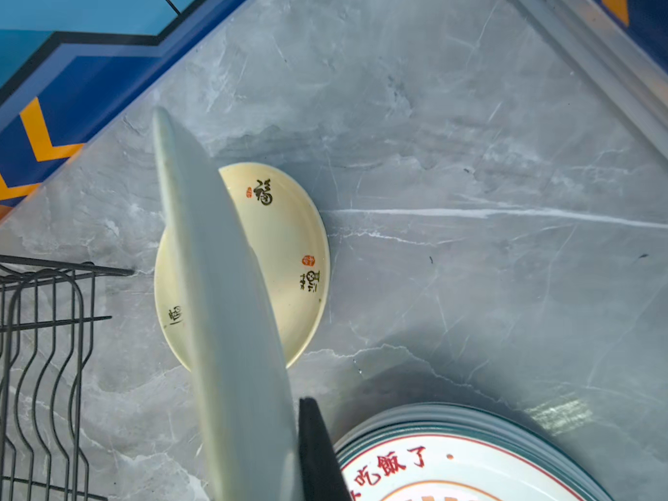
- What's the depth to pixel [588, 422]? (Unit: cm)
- It's 21.4 centimeters away.
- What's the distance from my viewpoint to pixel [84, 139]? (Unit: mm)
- Somewhere near 343 millimeters.
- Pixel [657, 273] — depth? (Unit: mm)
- 213 millimeters, roughly.
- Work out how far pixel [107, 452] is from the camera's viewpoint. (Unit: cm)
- Depth: 28.3 centimeters.
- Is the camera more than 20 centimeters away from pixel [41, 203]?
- yes
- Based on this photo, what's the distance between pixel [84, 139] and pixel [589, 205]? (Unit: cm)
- approx 47.7 centimeters
